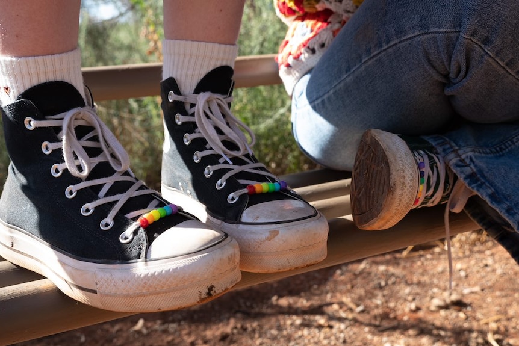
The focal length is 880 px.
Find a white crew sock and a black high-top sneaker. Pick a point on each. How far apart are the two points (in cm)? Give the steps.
White crew sock: pixel (194, 61), depth: about 90.6 cm
Black high-top sneaker: pixel (233, 180), depth: about 87.4 cm
Offset in the image plane: about 13.0 cm
Depth offset = 90.6 - 87.4 = 3.2 cm
Straight-line distance = sqrt(offset in the image plane^2 + depth offset^2) = sqrt(13.0^2 + 3.2^2) = 13.4 cm
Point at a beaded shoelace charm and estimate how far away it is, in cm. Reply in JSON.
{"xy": [257, 189], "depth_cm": 86.7}
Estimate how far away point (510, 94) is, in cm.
92.2
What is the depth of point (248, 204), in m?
0.852
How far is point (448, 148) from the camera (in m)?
0.935
